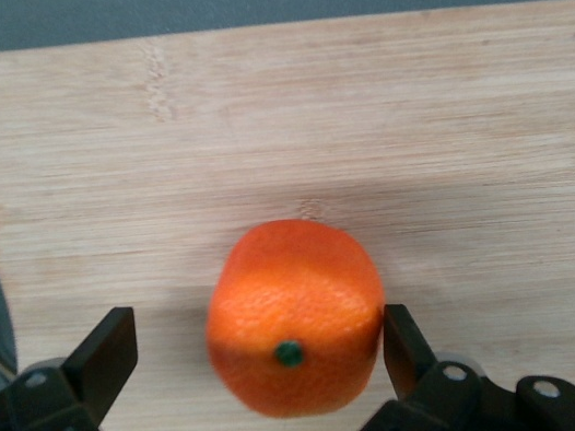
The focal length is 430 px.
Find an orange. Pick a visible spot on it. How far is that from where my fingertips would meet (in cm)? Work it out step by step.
Where the fingertips would meet: at (260, 333), depth ≈ 16.4 cm
Orange: at (295, 316), depth ≈ 13.5 cm
Forward = object depth − fingertip depth = 13.5 − 16.4 = -2.9 cm
Right of the fingertips ≈ 1.3 cm
Down from the fingertips ≈ -1.7 cm
Distance = √(forward² + right² + down²) = √((-2.9)² + 1.3² + (-1.7)²) = 3.6 cm
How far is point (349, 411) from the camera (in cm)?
20.5
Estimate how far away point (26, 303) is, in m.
0.198
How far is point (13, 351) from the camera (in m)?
0.214
